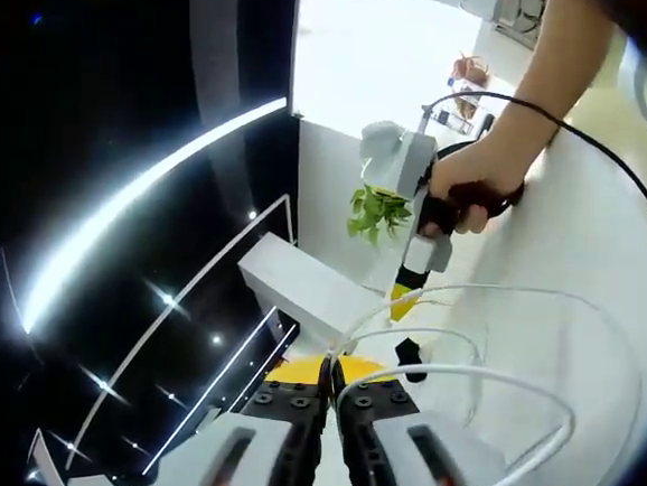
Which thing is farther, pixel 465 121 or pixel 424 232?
pixel 465 121

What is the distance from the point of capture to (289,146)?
3.118 m

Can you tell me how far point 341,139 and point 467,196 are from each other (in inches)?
103.94

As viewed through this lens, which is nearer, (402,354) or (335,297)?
(402,354)

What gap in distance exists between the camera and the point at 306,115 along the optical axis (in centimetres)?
263.0

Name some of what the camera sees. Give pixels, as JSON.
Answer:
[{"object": "white desktop", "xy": [583, 246]}, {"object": "black cable", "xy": [601, 147]}]

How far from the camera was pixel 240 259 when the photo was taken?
3.498 m

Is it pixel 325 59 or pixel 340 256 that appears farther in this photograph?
pixel 340 256

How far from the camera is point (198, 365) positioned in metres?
3.523

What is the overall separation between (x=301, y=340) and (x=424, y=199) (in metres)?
6.475

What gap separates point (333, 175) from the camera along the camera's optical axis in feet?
9.859

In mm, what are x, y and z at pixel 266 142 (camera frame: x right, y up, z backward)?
(-721, 1280, -2772)

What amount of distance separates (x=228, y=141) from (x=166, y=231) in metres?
1.192

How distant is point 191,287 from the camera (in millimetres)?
2677

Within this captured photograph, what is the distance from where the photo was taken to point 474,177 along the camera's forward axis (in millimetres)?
174

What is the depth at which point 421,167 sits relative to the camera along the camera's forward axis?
0.626ft

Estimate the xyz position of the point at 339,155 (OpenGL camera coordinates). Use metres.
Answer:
(0.195, 1.066, -2.732)

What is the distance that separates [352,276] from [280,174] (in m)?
2.183
